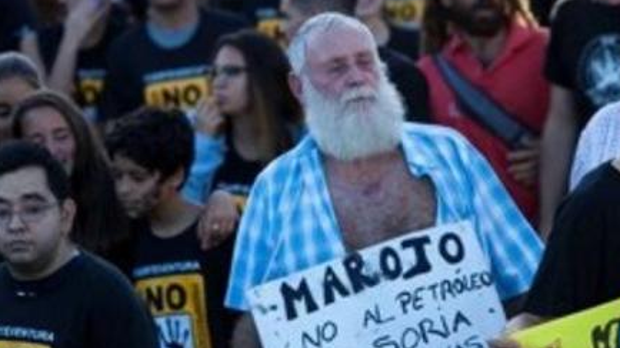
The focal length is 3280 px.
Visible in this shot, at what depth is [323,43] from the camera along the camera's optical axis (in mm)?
8696

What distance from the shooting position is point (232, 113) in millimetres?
10716

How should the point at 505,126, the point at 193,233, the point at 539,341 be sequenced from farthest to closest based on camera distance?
the point at 505,126 > the point at 193,233 > the point at 539,341

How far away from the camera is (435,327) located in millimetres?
8401

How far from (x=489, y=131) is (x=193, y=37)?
1581 millimetres

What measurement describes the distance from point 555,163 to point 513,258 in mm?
3130

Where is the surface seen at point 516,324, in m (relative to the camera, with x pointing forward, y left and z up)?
(8.04, -0.51, -0.37)

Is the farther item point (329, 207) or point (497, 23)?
point (497, 23)

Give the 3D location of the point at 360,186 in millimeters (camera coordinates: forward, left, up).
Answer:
(8564, -132, -32)

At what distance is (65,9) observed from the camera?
597 inches

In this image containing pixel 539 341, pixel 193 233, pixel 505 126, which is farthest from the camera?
pixel 505 126

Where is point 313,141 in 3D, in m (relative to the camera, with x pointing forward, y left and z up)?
(8.66, -0.01, 0.08)

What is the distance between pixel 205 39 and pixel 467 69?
1379 millimetres

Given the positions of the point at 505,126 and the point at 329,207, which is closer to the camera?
the point at 329,207

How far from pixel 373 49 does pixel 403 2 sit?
6009mm

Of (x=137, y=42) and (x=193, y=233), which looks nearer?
(x=193, y=233)

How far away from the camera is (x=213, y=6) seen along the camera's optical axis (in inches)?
571

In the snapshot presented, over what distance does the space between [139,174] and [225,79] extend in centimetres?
94

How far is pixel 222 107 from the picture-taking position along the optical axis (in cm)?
1069

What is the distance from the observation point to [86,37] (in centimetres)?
1392

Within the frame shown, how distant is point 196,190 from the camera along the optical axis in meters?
10.8

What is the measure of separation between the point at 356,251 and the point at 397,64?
2.90m

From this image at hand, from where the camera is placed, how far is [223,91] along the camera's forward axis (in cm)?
1065
